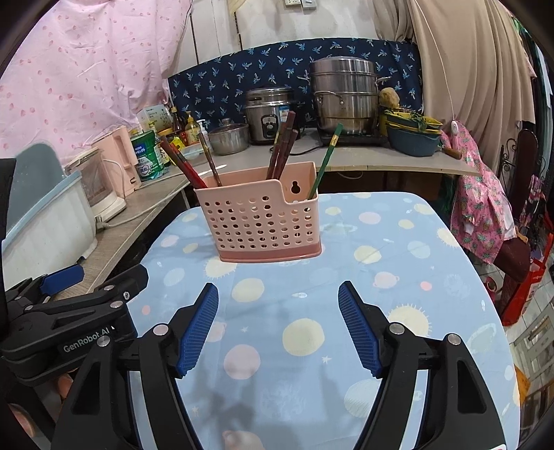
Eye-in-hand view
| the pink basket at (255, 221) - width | 17.7 centimeters. |
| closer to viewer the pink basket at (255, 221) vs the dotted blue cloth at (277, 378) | The dotted blue cloth. |
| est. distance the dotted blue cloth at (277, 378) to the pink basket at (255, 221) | 22.2 centimeters. |
